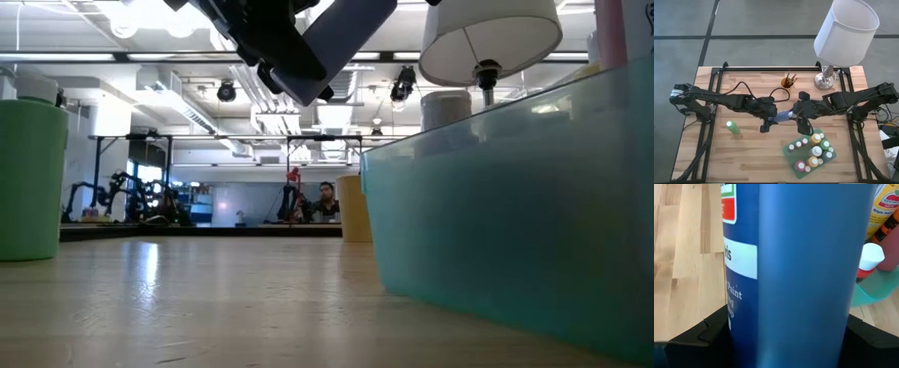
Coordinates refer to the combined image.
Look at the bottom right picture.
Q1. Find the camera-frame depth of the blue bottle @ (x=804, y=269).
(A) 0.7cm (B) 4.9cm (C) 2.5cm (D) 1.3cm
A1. B

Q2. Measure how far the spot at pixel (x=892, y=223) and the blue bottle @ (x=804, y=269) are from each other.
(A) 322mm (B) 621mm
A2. A

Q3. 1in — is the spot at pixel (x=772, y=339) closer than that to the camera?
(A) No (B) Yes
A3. A

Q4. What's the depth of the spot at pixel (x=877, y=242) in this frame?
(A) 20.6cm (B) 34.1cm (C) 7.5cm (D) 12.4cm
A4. B

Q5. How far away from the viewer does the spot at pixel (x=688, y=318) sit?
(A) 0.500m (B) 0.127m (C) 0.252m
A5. C

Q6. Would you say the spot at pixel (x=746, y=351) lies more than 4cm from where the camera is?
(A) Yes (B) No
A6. A

